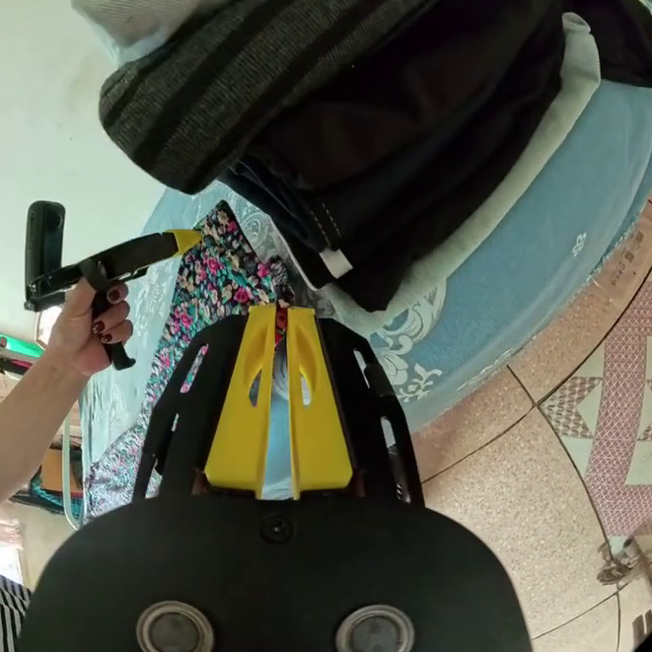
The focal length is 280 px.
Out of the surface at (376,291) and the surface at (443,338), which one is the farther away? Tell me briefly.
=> The surface at (443,338), by depth.
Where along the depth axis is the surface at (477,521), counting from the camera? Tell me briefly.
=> The depth is 0.629 m.
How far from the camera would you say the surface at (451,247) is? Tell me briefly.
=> Looks like 0.217 m.
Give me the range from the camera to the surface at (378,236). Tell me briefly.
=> 0.197 m from the camera.
